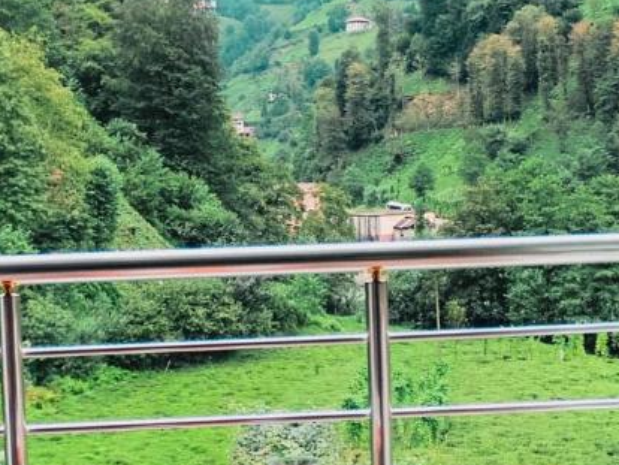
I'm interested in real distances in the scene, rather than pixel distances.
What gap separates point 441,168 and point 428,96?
203 centimetres

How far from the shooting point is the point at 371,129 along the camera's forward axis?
2899 centimetres

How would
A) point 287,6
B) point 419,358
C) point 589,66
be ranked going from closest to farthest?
point 419,358 → point 589,66 → point 287,6

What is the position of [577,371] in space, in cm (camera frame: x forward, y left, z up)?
(2107, -459, -238)

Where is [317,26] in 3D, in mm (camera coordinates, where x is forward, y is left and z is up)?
(31339, -198, 5281)

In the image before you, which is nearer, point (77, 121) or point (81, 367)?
point (81, 367)

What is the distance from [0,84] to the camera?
26835mm

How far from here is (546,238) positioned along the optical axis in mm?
2199

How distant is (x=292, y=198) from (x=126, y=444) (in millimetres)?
9081

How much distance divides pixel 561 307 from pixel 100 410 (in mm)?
8711

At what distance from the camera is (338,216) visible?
27.6 metres

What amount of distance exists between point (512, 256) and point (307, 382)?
21.1m

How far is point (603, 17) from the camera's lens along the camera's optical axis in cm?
2817

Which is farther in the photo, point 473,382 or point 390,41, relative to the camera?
point 390,41

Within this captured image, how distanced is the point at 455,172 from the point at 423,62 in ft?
11.2

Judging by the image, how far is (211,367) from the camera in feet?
77.0

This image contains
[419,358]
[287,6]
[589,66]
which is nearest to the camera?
[419,358]

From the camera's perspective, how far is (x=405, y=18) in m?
30.6

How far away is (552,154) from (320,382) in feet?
26.3

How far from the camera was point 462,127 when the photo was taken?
28.2 meters

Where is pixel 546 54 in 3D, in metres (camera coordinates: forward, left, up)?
(27.68, -5.31, 3.99)

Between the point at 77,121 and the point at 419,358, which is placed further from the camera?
the point at 77,121

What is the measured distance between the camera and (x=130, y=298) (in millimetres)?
22432
